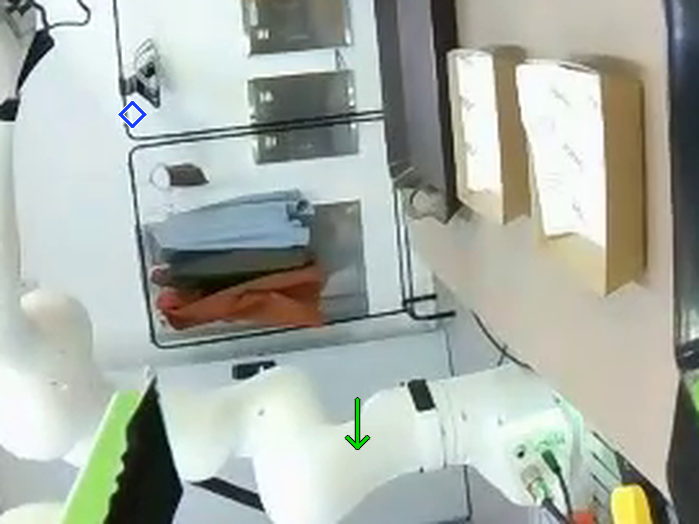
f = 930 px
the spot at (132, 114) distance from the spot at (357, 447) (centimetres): 361.4
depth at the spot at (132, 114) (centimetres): 444.9
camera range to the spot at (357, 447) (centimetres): 112.8
